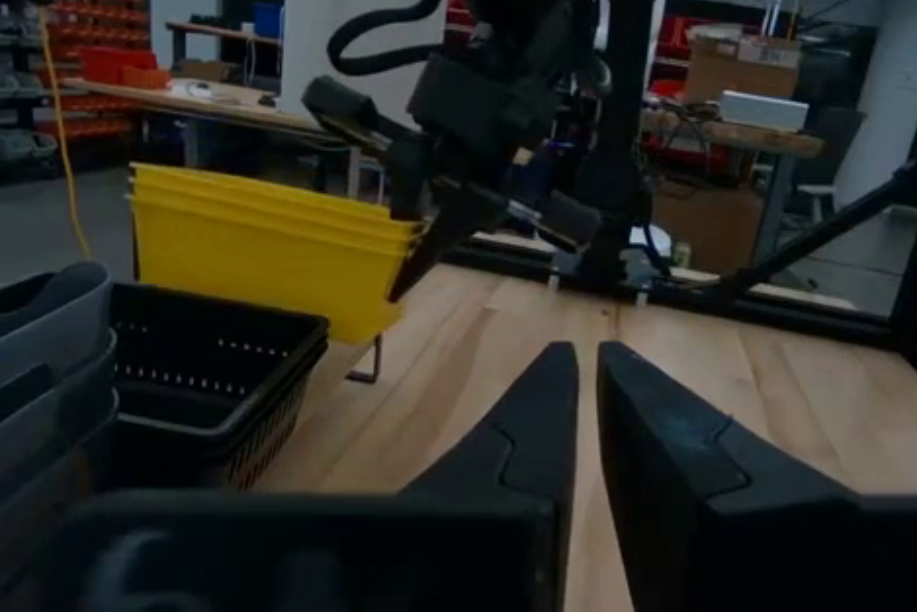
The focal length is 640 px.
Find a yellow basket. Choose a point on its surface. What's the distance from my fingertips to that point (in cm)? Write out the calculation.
Where the fingertips would meet: at (595, 375), depth ~ 11.0 cm
Yellow basket: at (212, 253), depth ~ 35.1 cm
Forward = object depth - fingertip depth = 35.1 - 11.0 = 24.1 cm
Right of the fingertips ~ -19.1 cm
Down from the fingertips ~ -2.6 cm
Straight-line distance = sqrt(forward**2 + right**2 + down**2) = sqrt(24.1**2 + (-19.1)**2 + (-2.6)**2) = 30.9 cm
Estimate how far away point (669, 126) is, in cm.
256.2
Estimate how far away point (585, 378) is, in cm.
56.4
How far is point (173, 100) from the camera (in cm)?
250.0
